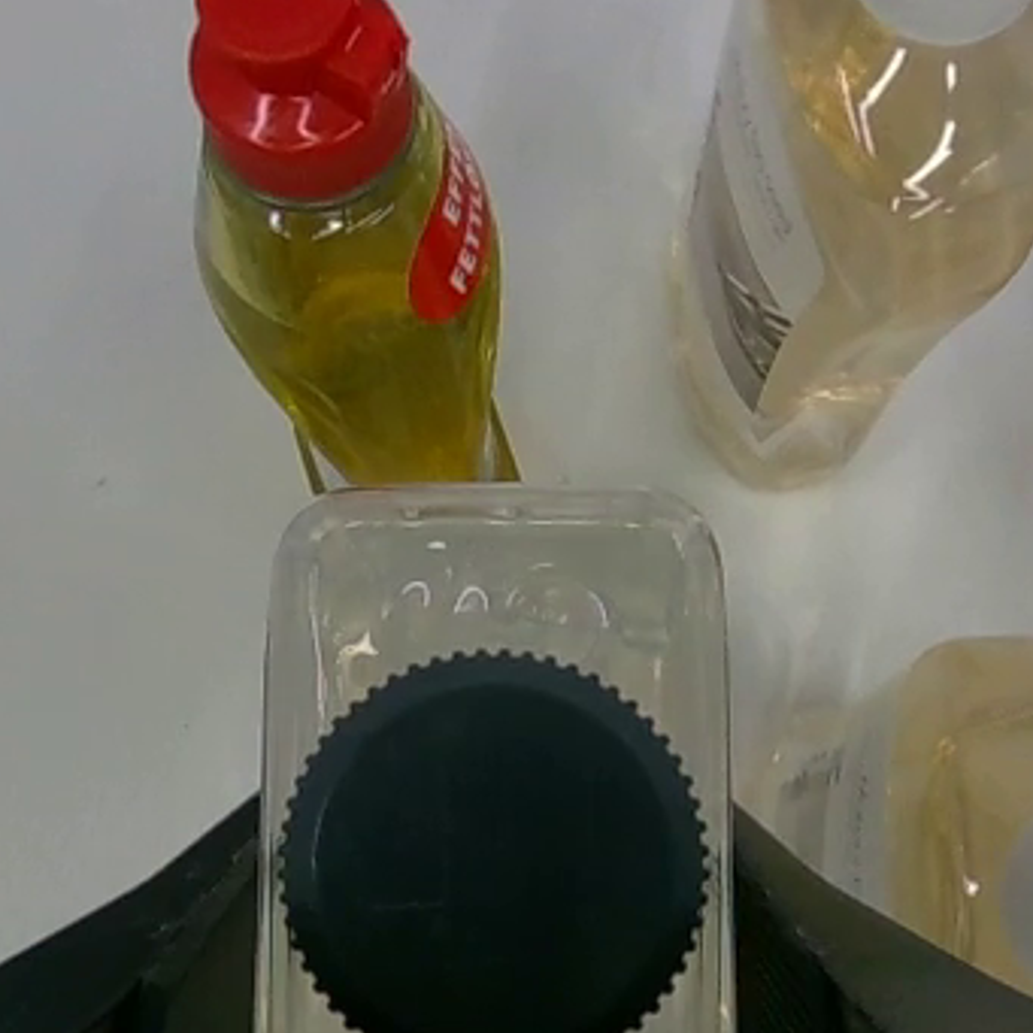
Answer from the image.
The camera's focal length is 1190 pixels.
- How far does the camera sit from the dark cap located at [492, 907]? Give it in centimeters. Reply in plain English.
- Seen from the camera, the dark cap located at [492, 907] lies at a depth of 9.8 centimeters.
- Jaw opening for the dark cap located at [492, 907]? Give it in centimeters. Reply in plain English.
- In reality, the dark cap located at [492, 907] is 3.5 centimeters wide.
